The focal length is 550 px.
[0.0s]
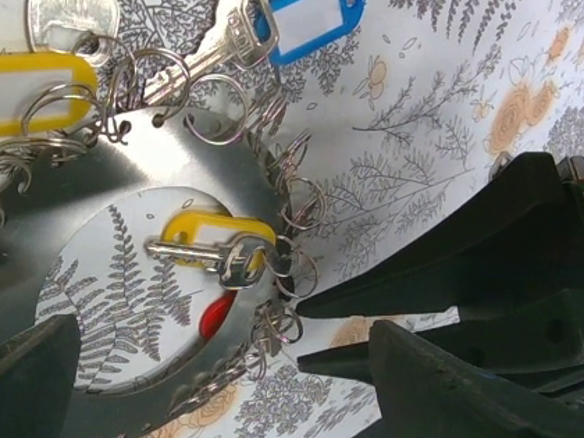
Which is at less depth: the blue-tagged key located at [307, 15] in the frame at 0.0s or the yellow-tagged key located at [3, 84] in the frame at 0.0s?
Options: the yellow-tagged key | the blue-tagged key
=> the yellow-tagged key
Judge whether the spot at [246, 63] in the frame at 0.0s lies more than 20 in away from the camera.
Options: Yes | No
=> No
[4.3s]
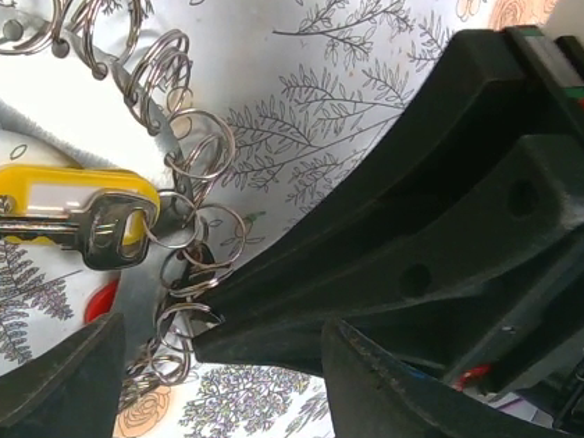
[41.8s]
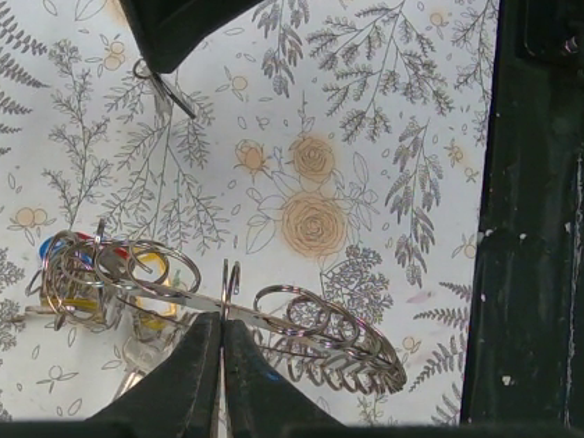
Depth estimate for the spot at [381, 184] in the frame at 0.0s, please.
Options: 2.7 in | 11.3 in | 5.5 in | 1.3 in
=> 11.3 in
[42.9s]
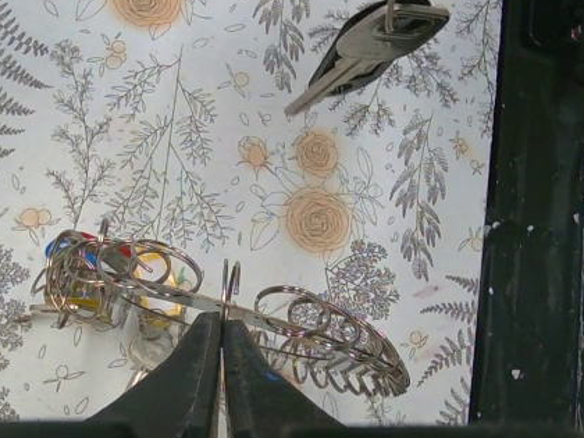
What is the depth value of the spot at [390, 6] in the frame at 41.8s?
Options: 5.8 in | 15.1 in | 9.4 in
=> 15.1 in
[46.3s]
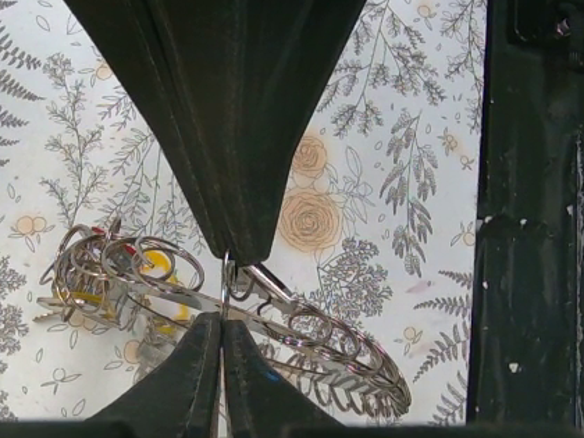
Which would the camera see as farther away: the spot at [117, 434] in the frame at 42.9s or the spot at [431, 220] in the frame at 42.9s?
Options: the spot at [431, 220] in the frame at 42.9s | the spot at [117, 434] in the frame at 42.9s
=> the spot at [431, 220] in the frame at 42.9s
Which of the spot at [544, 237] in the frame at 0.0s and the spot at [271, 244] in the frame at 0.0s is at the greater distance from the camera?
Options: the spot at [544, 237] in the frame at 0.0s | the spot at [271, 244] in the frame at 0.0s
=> the spot at [271, 244] in the frame at 0.0s
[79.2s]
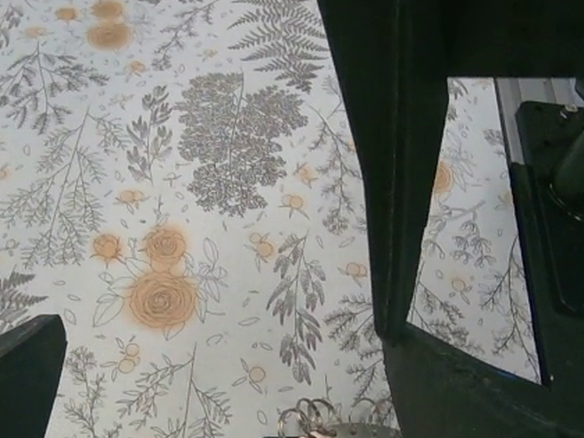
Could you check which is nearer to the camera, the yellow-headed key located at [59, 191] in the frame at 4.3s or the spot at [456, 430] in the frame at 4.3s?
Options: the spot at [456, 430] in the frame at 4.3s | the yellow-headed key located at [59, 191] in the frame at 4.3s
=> the spot at [456, 430] in the frame at 4.3s
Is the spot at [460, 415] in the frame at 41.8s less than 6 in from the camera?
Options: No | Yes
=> No
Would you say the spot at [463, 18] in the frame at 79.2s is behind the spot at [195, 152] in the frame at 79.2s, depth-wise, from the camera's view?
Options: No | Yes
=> No
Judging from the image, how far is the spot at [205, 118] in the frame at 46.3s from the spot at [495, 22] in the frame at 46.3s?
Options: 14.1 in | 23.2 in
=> 14.1 in
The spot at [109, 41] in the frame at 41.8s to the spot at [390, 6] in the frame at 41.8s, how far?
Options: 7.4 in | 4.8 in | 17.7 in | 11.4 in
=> 7.4 in
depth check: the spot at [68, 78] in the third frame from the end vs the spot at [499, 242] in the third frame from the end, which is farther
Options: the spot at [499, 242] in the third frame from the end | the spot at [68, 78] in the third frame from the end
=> the spot at [499, 242] in the third frame from the end
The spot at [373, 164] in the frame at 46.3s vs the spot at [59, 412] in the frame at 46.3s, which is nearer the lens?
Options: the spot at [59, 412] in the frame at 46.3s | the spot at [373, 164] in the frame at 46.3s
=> the spot at [59, 412] in the frame at 46.3s
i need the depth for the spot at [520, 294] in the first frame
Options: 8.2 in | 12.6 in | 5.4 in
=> 8.2 in
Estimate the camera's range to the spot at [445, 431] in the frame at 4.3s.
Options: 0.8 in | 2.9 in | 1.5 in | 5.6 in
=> 2.9 in
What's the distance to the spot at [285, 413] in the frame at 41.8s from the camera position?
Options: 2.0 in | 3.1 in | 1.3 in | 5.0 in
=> 3.1 in
